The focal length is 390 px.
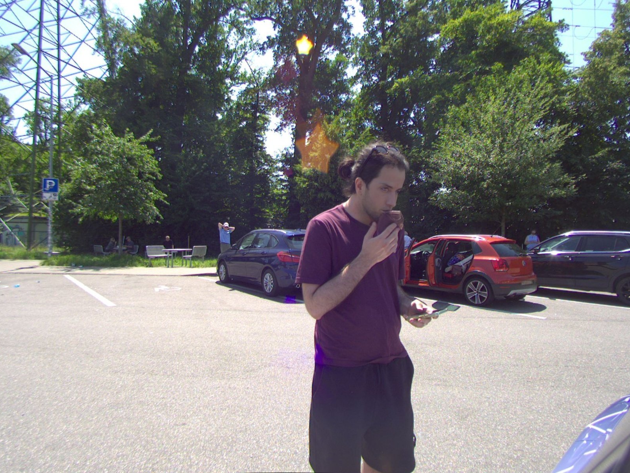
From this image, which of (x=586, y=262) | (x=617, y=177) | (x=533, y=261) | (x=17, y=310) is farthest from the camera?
(x=617, y=177)

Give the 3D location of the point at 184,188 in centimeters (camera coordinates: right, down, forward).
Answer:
(-871, -311, 2547)

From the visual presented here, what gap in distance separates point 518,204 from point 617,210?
297 inches

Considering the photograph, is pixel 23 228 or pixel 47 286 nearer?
pixel 47 286

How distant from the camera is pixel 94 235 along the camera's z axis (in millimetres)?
28998

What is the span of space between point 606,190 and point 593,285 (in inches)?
721

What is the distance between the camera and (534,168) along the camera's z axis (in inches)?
632

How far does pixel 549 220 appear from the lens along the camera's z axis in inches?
830

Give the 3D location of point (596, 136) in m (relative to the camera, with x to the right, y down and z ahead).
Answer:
(15.10, -5.21, 22.25)

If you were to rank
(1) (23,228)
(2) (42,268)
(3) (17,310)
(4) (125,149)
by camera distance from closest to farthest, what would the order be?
(3) (17,310) → (2) (42,268) → (4) (125,149) → (1) (23,228)

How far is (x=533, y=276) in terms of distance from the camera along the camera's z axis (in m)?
8.69

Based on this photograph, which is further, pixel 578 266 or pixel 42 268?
pixel 42 268

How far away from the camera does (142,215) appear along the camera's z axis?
18.0 m

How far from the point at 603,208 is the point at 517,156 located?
18.9 ft

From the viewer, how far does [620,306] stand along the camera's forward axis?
8675 millimetres

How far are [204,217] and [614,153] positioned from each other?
23.6 meters

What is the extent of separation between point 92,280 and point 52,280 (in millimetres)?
1232

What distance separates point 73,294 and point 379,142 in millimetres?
9363

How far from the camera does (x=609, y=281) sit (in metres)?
9.27

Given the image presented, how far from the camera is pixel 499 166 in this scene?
16.6 metres

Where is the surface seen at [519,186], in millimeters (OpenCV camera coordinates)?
(8456, -2007, 16964)

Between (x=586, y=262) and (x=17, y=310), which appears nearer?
(x=17, y=310)

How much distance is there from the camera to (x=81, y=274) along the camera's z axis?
13.1 meters
